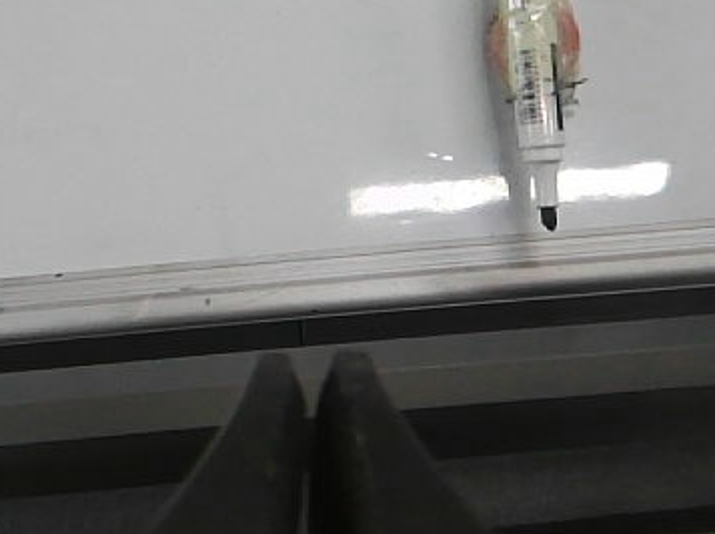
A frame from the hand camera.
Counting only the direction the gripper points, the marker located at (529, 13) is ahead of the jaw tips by 204 mm.
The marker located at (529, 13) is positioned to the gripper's right.
